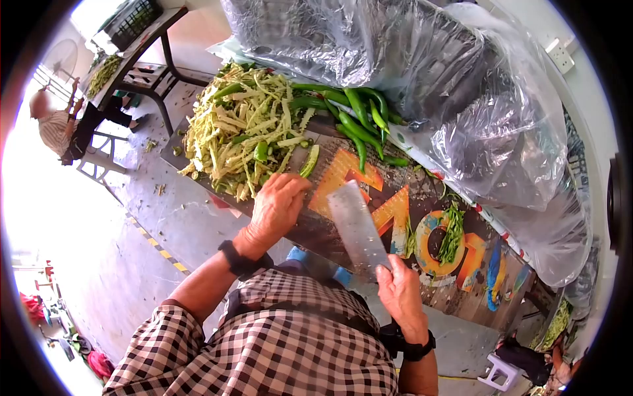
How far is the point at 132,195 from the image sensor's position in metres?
1.11

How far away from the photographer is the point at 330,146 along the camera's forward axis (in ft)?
1.29

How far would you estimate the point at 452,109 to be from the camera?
278mm

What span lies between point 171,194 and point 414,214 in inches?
54.35

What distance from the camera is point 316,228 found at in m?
0.37

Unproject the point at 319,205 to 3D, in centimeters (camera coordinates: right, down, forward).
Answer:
(0.7, 0.2, 37.8)

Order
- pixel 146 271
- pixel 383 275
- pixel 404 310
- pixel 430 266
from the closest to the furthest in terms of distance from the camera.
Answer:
pixel 404 310
pixel 383 275
pixel 430 266
pixel 146 271

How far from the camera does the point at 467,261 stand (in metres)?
0.37

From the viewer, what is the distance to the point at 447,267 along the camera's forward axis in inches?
14.43

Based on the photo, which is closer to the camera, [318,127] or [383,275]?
[383,275]

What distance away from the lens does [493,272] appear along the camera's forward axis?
0.37 meters

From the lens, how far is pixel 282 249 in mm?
1145

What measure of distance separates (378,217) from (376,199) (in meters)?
0.03

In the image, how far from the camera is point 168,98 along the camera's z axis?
123.0 centimetres

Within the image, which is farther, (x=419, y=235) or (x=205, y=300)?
(x=419, y=235)

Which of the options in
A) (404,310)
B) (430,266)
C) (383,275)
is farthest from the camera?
(430,266)

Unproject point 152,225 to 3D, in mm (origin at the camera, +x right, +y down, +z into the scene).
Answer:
(-1144, 146, 1075)

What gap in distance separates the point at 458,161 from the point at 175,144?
604 mm

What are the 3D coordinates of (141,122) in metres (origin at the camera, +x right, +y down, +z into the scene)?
(-1.536, -0.726, 1.175)

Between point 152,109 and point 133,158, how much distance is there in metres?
0.46

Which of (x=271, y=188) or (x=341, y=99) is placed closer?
(x=271, y=188)

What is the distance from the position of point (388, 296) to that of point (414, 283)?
0.04 m

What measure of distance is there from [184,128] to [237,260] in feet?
1.15
